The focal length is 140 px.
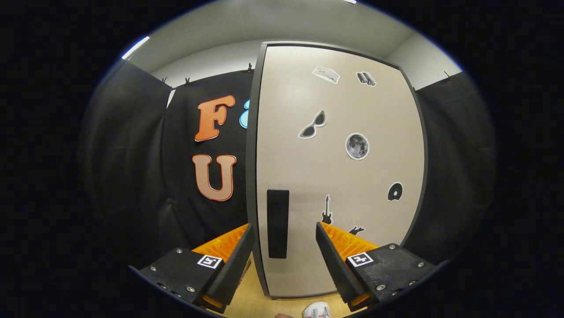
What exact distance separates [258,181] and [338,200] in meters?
0.125

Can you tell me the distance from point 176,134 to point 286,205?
948 mm

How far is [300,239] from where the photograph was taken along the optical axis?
20.4 centimetres

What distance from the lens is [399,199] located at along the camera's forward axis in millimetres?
203

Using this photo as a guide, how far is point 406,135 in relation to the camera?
0.199m

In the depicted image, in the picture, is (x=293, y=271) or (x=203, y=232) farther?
(x=203, y=232)

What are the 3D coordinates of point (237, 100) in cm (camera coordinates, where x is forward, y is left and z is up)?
(73.0, 28.1, 43.1)

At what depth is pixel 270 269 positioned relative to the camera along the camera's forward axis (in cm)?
20.4

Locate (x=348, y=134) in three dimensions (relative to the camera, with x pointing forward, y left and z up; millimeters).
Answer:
(203, -96, 52)

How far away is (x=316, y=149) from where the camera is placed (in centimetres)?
20.3

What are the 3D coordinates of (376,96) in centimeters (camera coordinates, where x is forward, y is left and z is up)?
(20.0, -16.9, 14.6)

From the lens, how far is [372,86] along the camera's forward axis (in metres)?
0.200

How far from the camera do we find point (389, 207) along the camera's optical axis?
0.671 feet

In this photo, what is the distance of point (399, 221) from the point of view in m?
0.204

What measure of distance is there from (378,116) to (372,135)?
4.6cm

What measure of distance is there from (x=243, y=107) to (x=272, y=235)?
747 mm

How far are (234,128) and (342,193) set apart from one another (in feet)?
2.261

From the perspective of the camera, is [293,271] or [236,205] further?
[236,205]

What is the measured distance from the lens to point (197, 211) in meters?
0.745

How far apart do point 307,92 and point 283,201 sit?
0.642 ft

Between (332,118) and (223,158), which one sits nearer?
(332,118)
